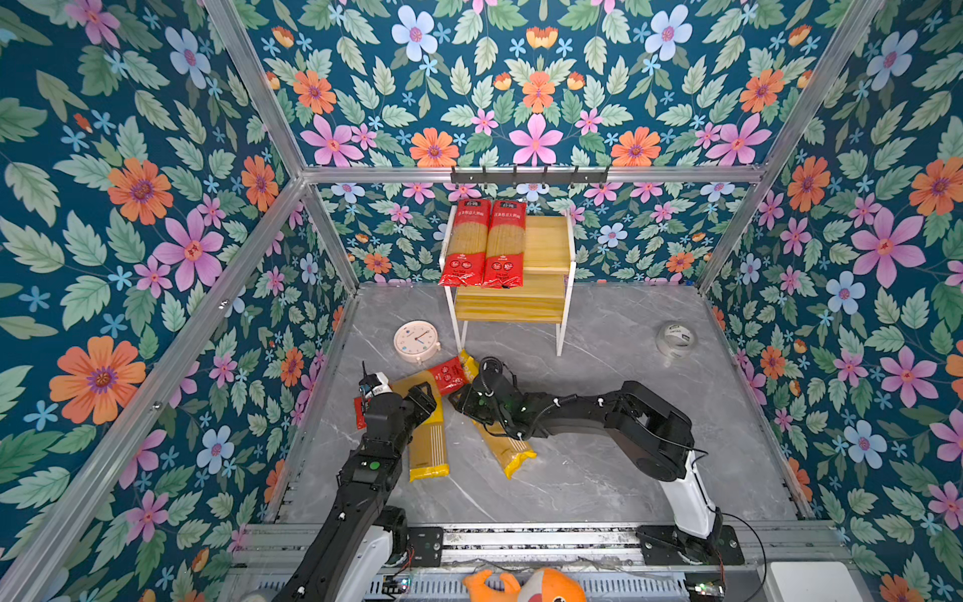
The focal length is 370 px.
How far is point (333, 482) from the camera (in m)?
0.852
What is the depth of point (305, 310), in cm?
102.4
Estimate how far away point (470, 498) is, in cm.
82.3
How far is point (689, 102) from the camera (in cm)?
82.7
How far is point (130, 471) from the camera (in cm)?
55.9
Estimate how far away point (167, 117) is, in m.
0.610
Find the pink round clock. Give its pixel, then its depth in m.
(417, 341), 1.061 m
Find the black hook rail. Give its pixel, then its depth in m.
(485, 178), 0.937 m
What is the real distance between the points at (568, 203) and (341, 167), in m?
0.610
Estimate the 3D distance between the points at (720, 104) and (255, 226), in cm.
107.6
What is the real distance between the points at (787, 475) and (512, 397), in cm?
73.2
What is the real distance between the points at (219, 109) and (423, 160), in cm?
40.8
